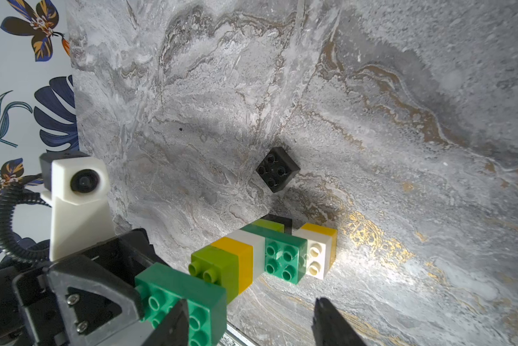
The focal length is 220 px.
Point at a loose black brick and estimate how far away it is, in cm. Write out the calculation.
Location: (277, 173)
Edge pixels: (265, 156), (288, 182)
Size in the image = sqrt((288 - 265)^2 + (182 - 156)^2) = 35 px
Actual size ≈ 3.4 cm
Distance from the camera = focal length * actual size / size in the image = 220 * 3.4 / 35 = 21.4 cm
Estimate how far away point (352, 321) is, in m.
0.216
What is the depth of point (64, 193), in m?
0.166
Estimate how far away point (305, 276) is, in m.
0.238
